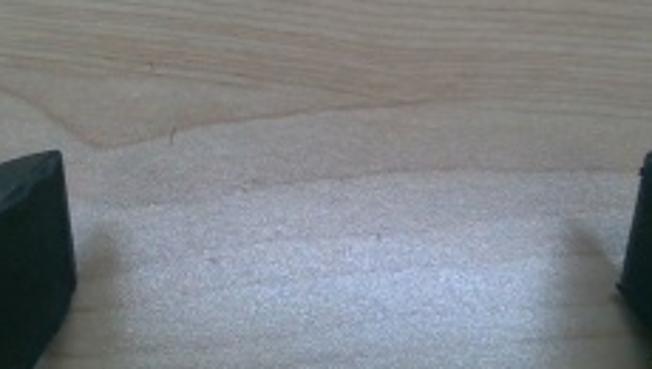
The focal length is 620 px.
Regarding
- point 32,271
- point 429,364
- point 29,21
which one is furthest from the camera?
point 29,21

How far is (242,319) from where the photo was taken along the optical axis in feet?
0.31

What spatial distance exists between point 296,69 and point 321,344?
49 millimetres

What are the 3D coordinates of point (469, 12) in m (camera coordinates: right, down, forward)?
(0.028, -0.034, 0.120)

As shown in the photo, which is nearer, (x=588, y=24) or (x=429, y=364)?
(x=429, y=364)

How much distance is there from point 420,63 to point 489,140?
0.063 feet

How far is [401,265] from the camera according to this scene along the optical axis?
0.10 meters

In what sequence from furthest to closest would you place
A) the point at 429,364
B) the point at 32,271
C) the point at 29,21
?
the point at 29,21
the point at 429,364
the point at 32,271

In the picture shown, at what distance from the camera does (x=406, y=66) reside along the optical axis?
0.375 ft

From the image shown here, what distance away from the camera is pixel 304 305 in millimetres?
96

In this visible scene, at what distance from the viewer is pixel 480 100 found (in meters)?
0.11

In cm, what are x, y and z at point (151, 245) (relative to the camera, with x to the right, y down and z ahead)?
(-2.8, 1.0, 9.9)

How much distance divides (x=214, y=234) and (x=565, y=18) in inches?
3.12

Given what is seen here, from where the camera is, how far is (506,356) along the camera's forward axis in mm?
95

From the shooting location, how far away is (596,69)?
11.6 cm

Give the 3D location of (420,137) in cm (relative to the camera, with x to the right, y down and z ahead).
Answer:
(1.6, -0.8, 10.9)

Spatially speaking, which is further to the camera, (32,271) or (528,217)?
(528,217)

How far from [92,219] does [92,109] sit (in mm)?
21

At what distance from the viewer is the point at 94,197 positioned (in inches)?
4.00

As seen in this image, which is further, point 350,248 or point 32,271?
point 350,248

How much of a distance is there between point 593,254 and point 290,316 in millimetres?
50

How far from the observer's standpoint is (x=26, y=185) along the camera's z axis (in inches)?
2.76
